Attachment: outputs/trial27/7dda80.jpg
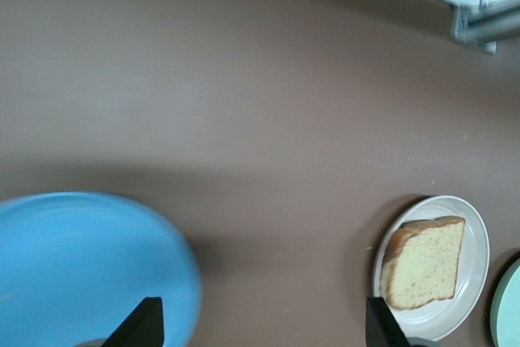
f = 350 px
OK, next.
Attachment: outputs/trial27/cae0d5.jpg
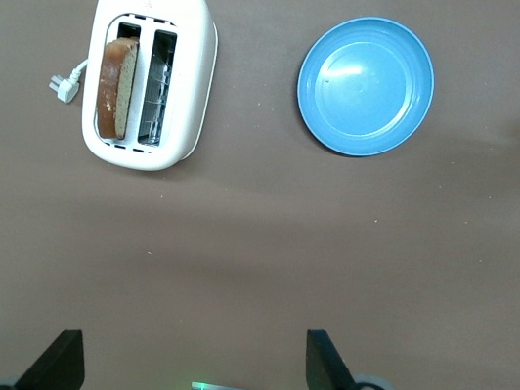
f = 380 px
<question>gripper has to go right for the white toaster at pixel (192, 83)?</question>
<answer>No</answer>
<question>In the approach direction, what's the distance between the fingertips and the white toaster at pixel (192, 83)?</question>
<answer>11.1 in</answer>
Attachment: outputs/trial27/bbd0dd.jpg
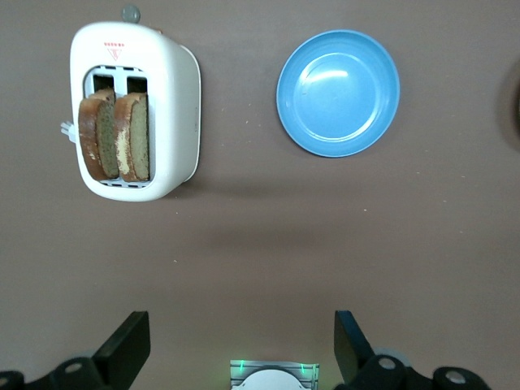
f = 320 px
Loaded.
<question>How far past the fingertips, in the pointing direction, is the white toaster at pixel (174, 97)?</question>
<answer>9.7 in</answer>
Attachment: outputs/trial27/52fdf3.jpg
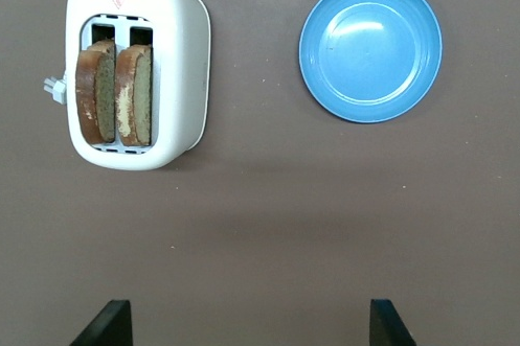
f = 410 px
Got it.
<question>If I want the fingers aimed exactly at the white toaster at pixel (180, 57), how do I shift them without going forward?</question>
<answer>3.8 in to the left; 5.7 in up</answer>
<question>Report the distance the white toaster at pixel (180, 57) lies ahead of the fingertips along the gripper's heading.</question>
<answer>11.6 in</answer>
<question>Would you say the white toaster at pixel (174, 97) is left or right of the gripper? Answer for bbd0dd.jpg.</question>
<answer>Left</answer>
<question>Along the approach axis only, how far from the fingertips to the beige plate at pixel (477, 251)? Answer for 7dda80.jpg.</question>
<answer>12.8 in</answer>
